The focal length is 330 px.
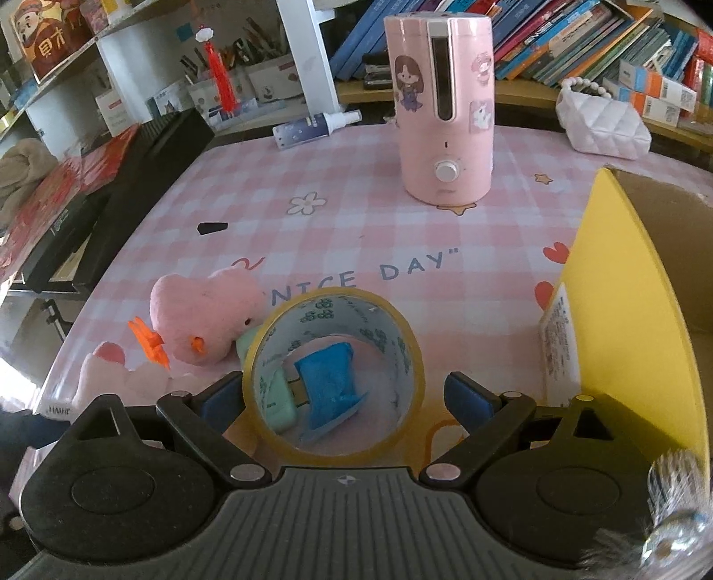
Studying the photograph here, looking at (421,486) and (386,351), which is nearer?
(421,486)

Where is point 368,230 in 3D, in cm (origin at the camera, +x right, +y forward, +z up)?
(2.0, 27.4, 5.5)

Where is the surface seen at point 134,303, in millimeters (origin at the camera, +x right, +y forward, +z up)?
(-204, 279, -7)

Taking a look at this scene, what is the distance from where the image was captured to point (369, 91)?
1.307 ft

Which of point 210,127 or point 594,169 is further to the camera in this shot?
point 210,127

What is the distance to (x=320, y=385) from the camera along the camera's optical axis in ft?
0.567

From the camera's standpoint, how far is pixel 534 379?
16.9 centimetres

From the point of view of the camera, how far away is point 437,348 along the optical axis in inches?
7.73

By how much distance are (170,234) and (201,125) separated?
0.273 meters

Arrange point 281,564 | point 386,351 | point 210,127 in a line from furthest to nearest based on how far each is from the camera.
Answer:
point 210,127 > point 386,351 > point 281,564

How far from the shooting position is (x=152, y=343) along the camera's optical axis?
18.5 centimetres

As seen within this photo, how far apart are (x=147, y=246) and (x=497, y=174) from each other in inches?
15.35

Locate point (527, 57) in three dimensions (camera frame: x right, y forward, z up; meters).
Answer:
(0.271, 0.341, 0.352)

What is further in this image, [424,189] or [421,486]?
[424,189]

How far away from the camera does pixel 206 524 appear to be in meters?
0.041

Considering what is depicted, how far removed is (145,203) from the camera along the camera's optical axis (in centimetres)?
38.7

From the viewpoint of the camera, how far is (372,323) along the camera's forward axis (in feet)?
0.561

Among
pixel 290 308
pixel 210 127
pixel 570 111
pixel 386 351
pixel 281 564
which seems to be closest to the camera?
pixel 281 564

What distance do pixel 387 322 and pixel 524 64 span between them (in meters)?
0.478

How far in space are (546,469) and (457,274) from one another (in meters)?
0.188

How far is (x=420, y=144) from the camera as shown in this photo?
24.0cm

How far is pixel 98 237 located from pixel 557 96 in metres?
0.659

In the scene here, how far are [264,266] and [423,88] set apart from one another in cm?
18.7
